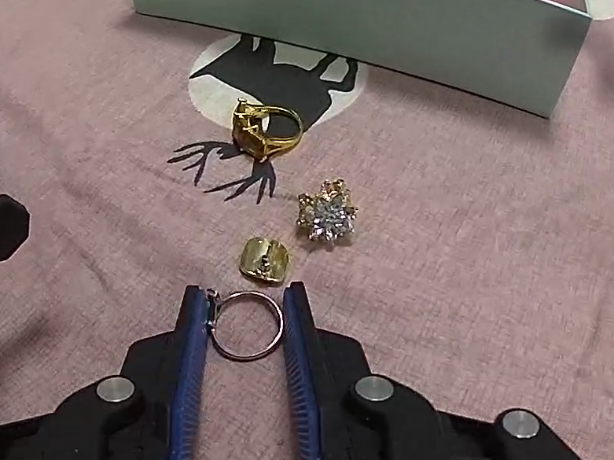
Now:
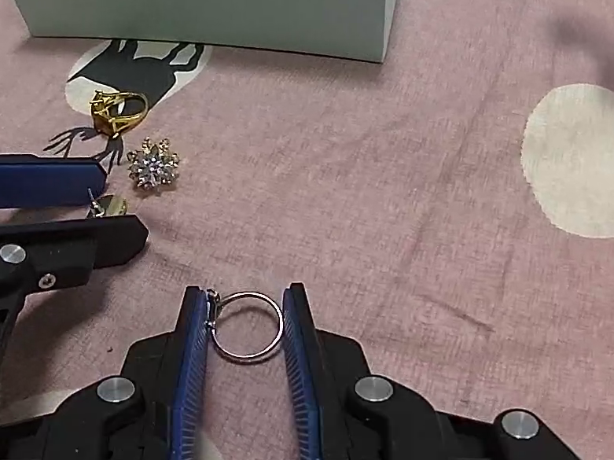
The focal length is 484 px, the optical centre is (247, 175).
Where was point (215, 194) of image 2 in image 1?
[399, 256]
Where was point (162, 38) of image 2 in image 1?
[304, 43]
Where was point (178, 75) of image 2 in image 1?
[334, 94]
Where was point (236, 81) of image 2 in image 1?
[402, 115]
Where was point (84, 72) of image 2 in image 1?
[212, 69]
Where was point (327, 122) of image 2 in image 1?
[506, 181]
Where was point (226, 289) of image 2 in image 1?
[419, 377]
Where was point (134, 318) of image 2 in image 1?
hidden
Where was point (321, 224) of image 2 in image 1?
[512, 305]
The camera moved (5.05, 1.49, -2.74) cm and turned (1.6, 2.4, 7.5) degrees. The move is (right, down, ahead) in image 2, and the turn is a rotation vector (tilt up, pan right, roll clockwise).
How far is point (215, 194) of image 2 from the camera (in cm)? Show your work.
Match in image 1: (399, 256)
Lens distortion: too large to triangulate
Depth ≈ 15.8 cm
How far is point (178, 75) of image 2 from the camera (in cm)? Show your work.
Match in image 1: (334, 94)
Lens distortion: small
Corrected for the turn = (334, 94) rotated by (-1.6, -2.4, -7.5) degrees = (303, 99)
Shift in x = 303 − 178 = 125 px
Pixels from centre = 303 − 247 = 56 px
Depth = (focal length × move right − pixels from centre × move ahead) / shift = (484 × 5.05 − 56 × (-2.74)) / 125 = (2444.2 − (-153.44)) / 125 = 2597.64 / 125 = 20.8 cm
